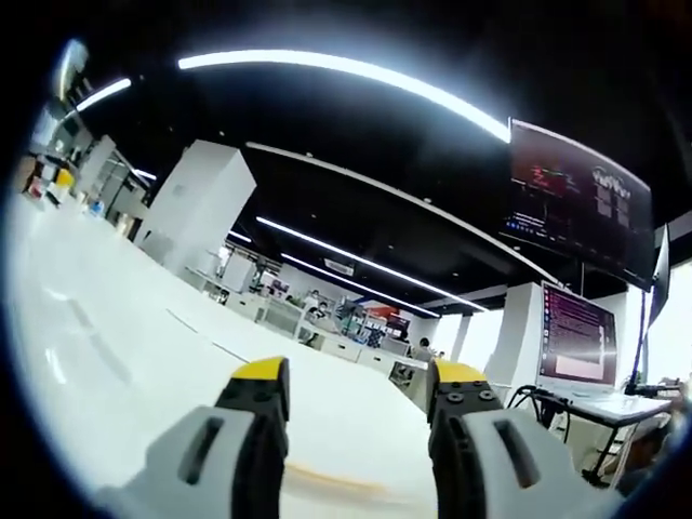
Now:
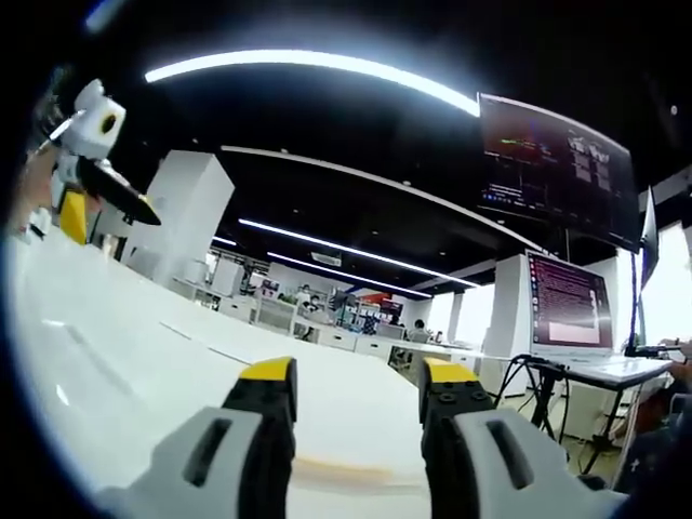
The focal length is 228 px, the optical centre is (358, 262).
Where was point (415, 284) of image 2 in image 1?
[424, 302]
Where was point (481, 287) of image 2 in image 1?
[490, 311]
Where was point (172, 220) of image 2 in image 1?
[190, 208]
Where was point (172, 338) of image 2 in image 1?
[176, 328]
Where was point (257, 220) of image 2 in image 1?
[275, 219]
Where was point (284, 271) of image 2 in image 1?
[295, 274]
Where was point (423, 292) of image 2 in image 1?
[431, 311]
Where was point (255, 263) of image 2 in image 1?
[268, 262]
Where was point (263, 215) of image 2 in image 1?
[281, 216]
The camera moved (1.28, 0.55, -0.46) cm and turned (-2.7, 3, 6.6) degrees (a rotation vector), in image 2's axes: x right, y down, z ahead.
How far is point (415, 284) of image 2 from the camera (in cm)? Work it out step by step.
In image 1: (424, 302)
Lens distortion: small
With the camera's turn undone = (424, 302) rotated by (2.7, -3, -6.6) degrees = (414, 284)
Disparity in x = 414 - 415 = -1 px, too small to triangulate
Depth: about 516.0 cm
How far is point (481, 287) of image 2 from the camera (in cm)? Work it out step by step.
In image 1: (490, 311)
Lens distortion: too large to triangulate
Depth: about 505.9 cm
